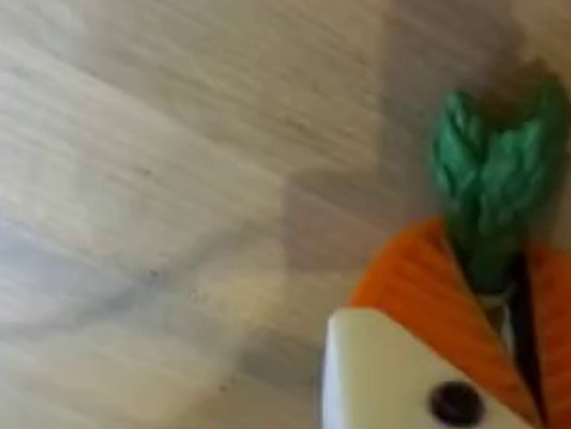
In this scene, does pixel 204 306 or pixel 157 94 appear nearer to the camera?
pixel 157 94

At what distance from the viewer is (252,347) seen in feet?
0.694

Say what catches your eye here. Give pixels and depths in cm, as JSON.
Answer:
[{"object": "table", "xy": [46, 197], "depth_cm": 18.9}, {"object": "vegetable", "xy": [501, 176], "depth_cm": 18.0}]

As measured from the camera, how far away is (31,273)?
0.199 meters

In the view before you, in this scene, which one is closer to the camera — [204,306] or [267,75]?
[267,75]

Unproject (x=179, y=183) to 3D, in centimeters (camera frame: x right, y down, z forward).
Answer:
(-2.8, -0.8, 18.7)

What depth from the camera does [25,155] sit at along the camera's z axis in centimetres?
18.4

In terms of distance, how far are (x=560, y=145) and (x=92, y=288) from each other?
0.136 m

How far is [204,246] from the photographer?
19.6cm

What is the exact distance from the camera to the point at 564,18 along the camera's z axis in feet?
0.558

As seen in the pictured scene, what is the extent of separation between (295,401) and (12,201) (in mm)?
105

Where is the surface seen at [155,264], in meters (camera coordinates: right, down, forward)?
(-0.037, 0.014, 0.198)

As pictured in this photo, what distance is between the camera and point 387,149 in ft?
0.604

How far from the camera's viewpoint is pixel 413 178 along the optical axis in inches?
7.39

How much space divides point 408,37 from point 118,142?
78 millimetres

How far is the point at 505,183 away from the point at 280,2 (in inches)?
2.87

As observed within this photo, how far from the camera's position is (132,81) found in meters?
0.175

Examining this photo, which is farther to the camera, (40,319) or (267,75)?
(40,319)
